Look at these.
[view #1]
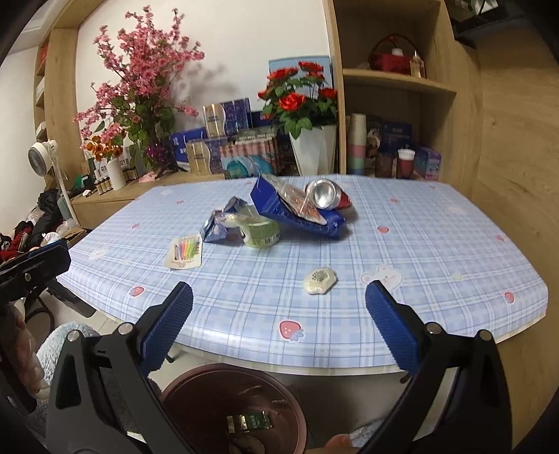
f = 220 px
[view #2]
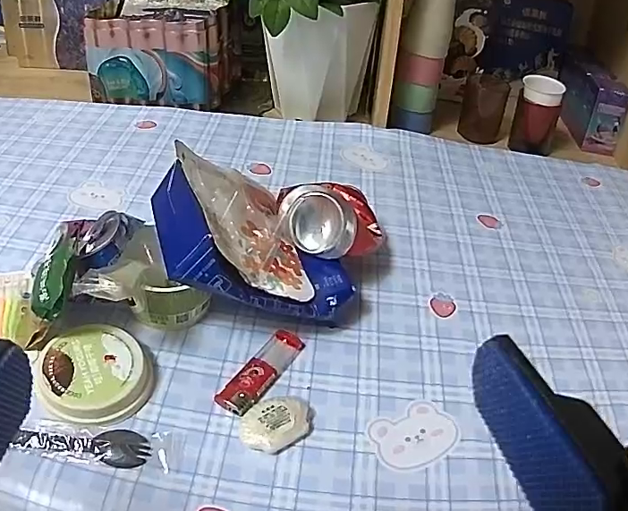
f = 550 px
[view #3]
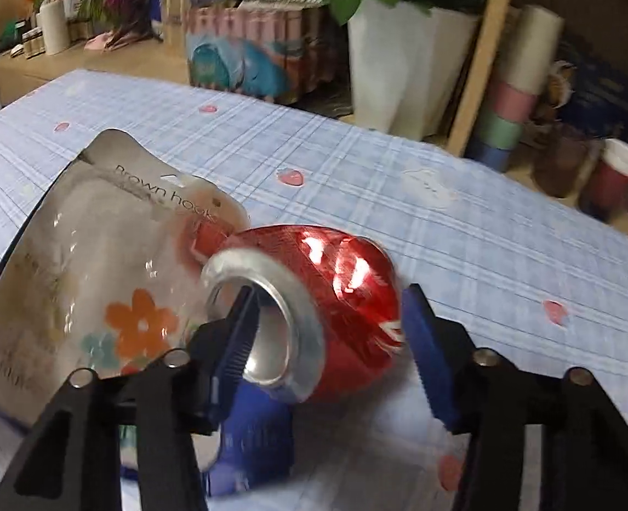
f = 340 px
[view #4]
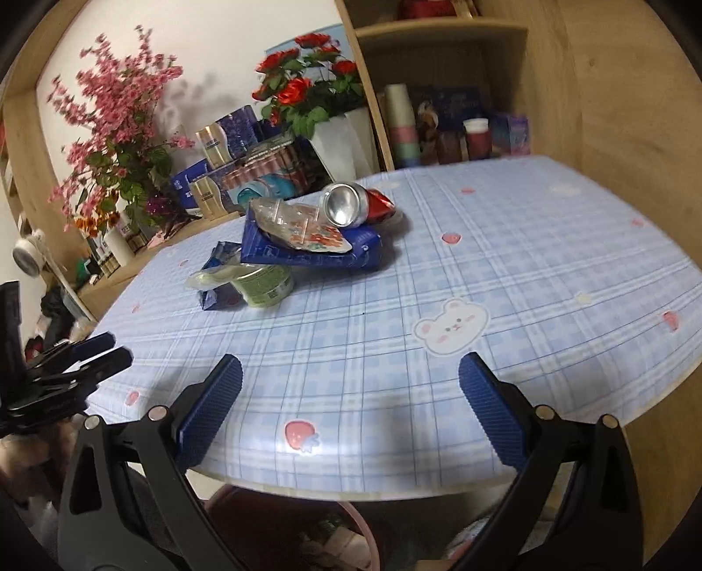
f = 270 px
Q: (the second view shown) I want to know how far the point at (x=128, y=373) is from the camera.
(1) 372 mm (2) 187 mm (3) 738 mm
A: 1
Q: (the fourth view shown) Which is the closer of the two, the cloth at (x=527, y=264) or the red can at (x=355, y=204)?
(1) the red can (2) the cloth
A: 2
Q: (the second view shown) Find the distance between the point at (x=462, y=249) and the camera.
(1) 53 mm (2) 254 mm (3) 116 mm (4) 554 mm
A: 4
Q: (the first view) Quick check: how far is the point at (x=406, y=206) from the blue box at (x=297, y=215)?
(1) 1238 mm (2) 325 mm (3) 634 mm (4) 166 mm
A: 2
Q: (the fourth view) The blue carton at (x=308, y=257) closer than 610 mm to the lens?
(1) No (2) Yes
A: 2
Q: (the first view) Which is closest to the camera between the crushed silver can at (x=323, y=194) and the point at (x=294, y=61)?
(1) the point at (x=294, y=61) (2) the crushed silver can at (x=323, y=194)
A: 2
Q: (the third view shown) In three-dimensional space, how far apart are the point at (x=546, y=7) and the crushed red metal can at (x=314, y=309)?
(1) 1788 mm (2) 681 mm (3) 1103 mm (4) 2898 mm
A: 2
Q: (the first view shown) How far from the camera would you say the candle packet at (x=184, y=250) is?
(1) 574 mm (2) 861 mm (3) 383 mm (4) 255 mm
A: 3
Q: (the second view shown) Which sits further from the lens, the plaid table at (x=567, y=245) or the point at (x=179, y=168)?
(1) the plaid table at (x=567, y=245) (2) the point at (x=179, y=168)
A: 1
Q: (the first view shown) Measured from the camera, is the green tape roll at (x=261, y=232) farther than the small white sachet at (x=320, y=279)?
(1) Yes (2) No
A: 1
